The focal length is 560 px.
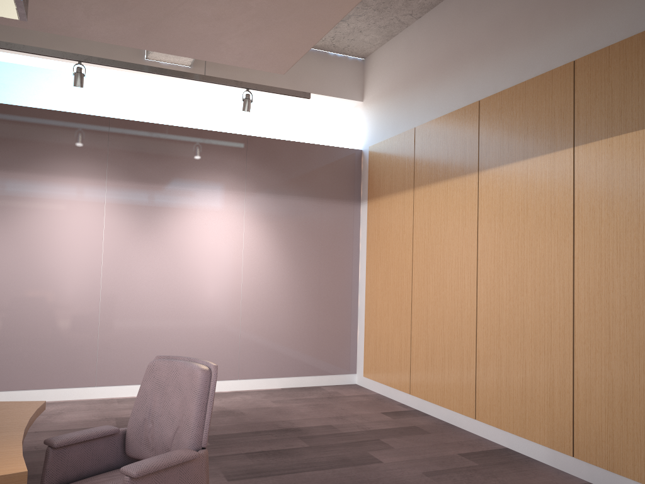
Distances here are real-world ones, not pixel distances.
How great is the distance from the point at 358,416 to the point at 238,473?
1896 millimetres

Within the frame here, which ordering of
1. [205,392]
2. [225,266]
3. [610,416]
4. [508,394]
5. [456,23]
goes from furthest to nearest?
1. [225,266]
2. [456,23]
3. [508,394]
4. [610,416]
5. [205,392]

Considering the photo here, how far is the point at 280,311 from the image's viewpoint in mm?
6807

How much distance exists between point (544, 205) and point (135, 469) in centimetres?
352

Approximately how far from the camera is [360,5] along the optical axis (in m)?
5.95

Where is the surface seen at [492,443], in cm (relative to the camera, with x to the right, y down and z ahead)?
(144, 171, 472)

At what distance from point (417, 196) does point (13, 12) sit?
4465 mm

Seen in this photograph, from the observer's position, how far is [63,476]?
98.5 inches

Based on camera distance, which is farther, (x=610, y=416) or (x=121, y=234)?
(x=121, y=234)

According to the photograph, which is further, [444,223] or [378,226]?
[378,226]

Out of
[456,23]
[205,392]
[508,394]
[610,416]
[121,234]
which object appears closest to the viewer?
[205,392]

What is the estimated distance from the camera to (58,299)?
5.85 meters

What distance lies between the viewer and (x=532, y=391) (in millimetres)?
4398

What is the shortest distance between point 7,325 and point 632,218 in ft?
18.6

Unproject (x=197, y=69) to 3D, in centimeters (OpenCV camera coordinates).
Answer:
(-146, -202, 654)

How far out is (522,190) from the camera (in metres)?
4.61

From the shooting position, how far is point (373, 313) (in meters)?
6.84

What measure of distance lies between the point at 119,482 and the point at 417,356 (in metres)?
3.94

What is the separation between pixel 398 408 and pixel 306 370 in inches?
56.4

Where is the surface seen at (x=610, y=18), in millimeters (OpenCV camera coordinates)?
(2018, -1564, 3912)

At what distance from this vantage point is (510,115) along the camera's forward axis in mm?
4786

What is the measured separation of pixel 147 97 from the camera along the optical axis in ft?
21.7
